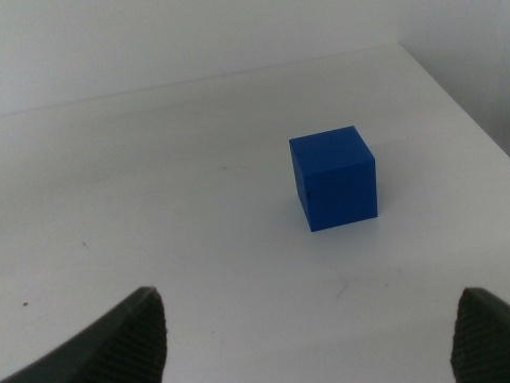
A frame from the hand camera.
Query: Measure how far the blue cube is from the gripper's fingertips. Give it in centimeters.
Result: 21.1
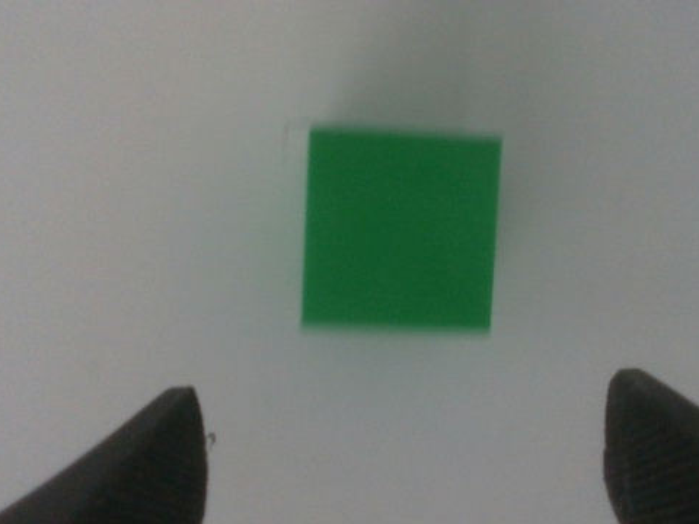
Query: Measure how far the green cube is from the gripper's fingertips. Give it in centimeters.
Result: 5.5
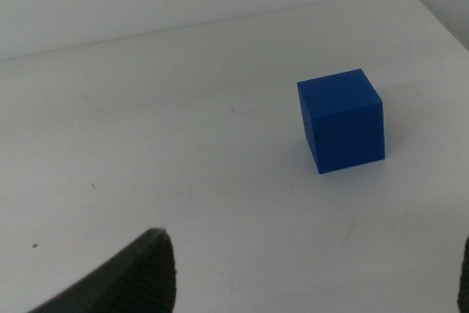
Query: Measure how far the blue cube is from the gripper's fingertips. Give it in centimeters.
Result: 21.0
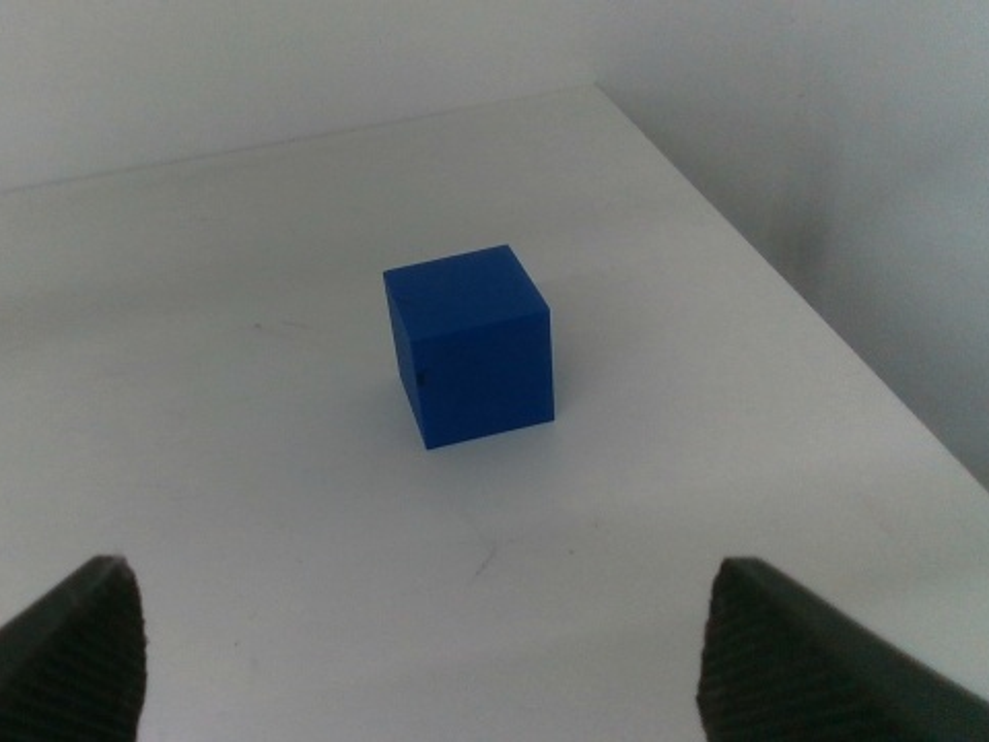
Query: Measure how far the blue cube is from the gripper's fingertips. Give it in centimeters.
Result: 21.2
